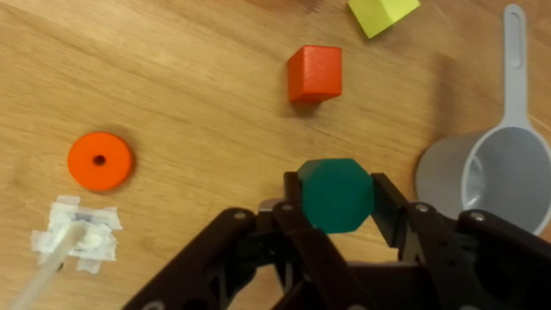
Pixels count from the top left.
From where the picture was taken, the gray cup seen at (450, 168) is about 22.9 cm away.
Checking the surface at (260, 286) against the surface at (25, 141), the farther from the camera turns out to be the surface at (260, 286).
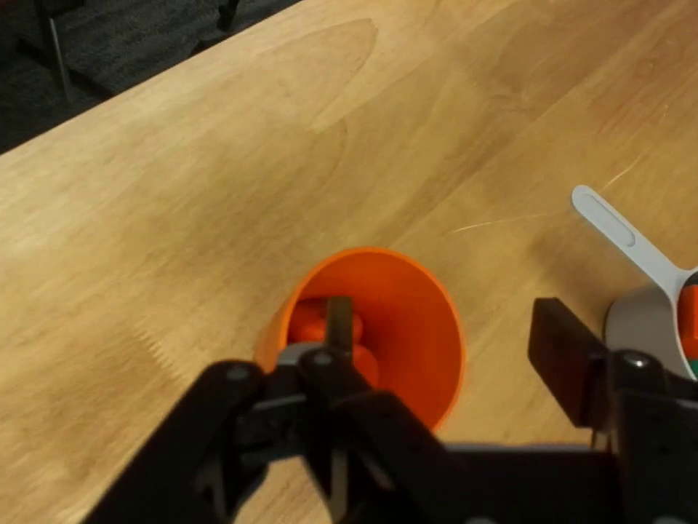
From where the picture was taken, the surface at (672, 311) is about 30.5 cm away.
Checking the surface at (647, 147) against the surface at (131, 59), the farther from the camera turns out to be the surface at (131, 59).
